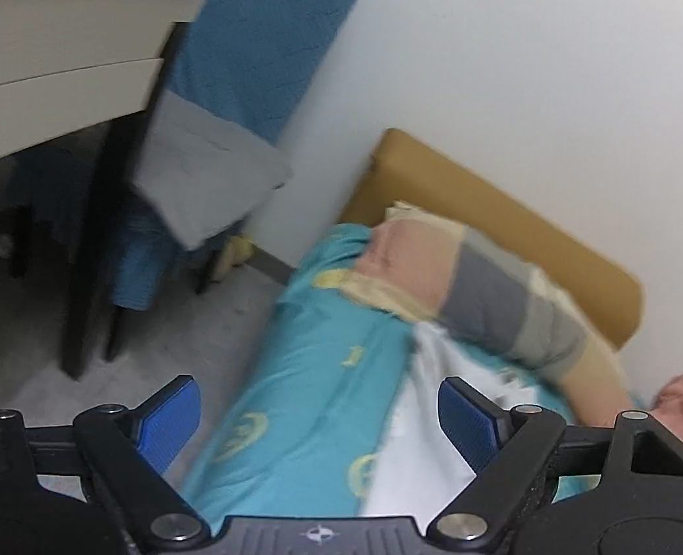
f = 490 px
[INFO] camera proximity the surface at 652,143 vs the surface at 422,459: surface at 422,459
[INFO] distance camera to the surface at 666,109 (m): 0.95
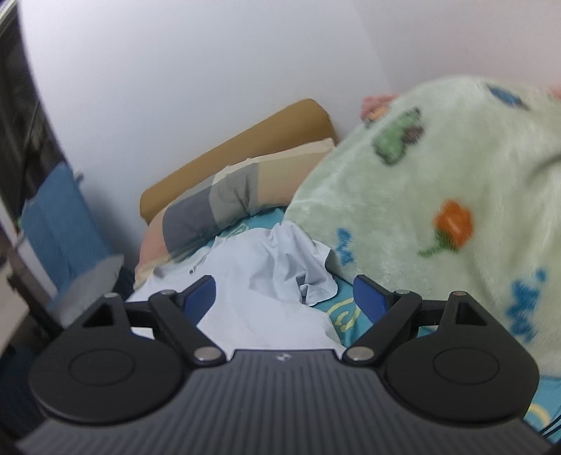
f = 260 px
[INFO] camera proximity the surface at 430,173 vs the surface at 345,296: surface at 430,173
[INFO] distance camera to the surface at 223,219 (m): 0.67
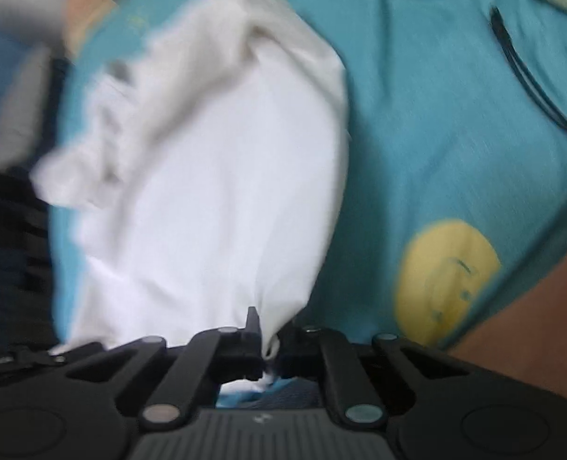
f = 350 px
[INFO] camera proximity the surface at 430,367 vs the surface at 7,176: surface at 430,367
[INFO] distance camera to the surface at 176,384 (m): 0.06
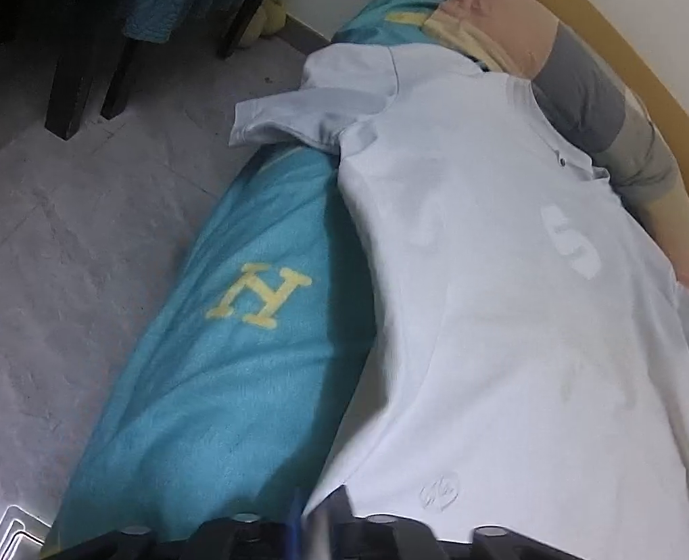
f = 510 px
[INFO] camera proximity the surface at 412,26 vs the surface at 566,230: surface at 566,230
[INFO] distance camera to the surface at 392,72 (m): 0.43
